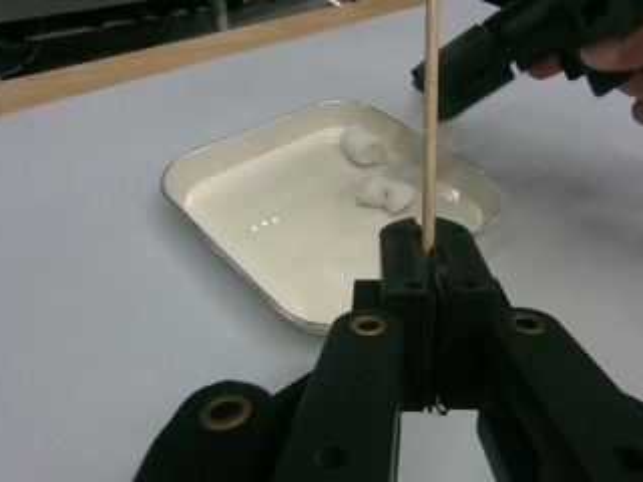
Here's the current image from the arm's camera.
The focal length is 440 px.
Q1. the depth at the white tray, in centimetres? Round it. Digits only.
A1. 26

Q2. Before I go further, how long is the white marshmallow seen at (362, 147), in centimetres? Round it. Digits only.
A2. 3

Q3. Estimate the white marshmallow seen at (362, 147)'s real width, not how big it looks in the image. Report lengths in centimetres. Round it. Digits only.
A3. 2

